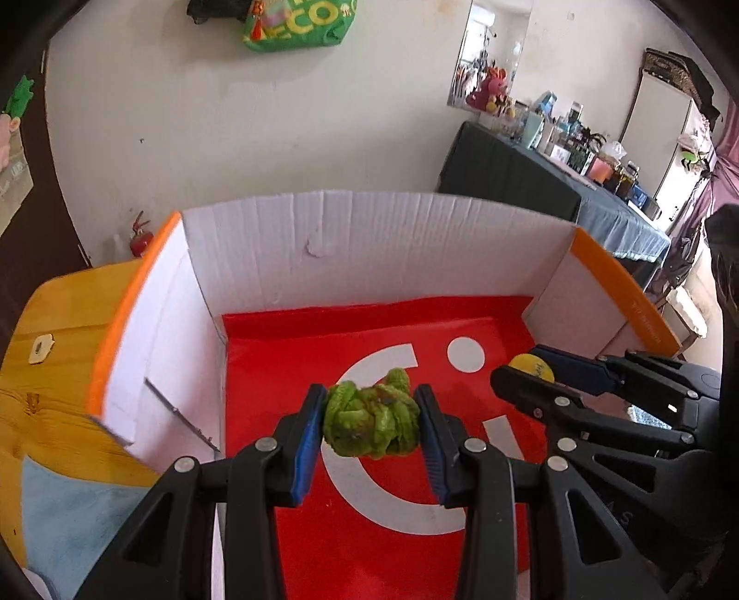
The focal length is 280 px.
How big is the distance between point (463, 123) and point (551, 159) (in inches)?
15.61

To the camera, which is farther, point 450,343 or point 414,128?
point 414,128

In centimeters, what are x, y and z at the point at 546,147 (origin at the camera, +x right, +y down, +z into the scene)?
(69.4, -68.1, 80.2)

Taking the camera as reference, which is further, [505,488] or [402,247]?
[402,247]

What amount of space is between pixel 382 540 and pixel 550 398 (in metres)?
0.113

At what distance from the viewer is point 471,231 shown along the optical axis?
15.4 cm

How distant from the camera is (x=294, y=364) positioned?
182 mm

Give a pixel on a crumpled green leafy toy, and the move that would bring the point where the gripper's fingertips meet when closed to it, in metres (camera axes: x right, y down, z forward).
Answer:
(369, 426), offset (0.000, 0.002, -0.038)

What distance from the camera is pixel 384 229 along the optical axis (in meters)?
0.144

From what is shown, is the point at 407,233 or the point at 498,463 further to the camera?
the point at 407,233

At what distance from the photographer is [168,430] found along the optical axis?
0.300 feet

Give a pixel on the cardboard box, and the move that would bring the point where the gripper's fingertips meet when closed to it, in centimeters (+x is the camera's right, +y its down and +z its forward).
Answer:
(369, 240), offset (0.0, -7.7, 1.7)

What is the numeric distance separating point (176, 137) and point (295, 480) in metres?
1.174

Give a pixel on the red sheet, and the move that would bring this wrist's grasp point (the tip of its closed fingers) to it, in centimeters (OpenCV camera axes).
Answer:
(369, 544), offset (0.0, 8.5, -1.4)

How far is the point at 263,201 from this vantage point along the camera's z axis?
117 millimetres

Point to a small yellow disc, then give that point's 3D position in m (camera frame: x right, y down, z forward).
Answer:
(530,366), at (0.087, 0.025, 0.135)

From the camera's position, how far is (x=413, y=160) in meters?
1.050

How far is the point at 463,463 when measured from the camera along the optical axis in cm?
6.9

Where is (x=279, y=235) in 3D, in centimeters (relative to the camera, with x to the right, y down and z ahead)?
(-4.5, -4.2, 13.1)

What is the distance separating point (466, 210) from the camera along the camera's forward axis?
0.144 meters

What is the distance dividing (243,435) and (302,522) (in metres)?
0.062
